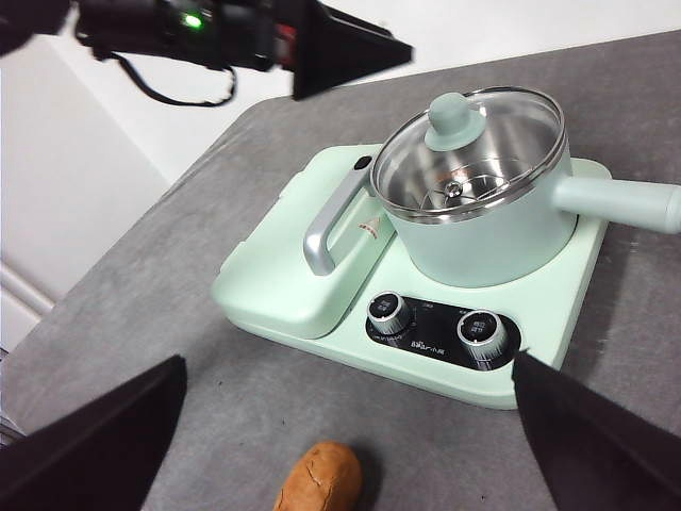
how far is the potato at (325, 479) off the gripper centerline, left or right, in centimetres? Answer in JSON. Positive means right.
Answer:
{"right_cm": -1.8}
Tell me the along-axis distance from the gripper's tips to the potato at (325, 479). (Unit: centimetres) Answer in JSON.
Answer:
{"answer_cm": 16.6}
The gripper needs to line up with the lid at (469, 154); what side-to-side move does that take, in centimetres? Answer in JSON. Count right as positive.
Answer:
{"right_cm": 9.7}
